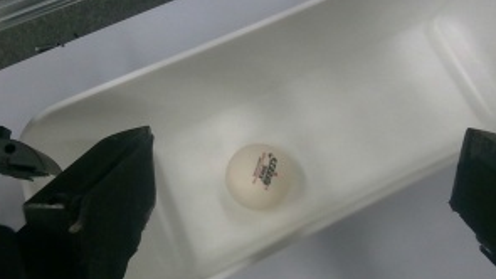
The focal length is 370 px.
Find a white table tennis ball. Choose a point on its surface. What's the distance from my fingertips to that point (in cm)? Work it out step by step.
Where the fingertips would meet: at (295, 148), depth ≈ 11.2 cm
White table tennis ball: at (261, 167), depth ≈ 20.8 cm
Forward = object depth - fingertip depth = 20.8 - 11.2 = 9.6 cm
Right of the fingertips ≈ -1.2 cm
Down from the fingertips ≈ 1.6 cm
Distance = sqrt(forward^2 + right^2 + down^2) = sqrt(9.6^2 + (-1.2)^2 + 1.6^2) = 9.8 cm
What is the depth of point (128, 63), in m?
0.27
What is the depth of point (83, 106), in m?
0.17
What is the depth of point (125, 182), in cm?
6.8
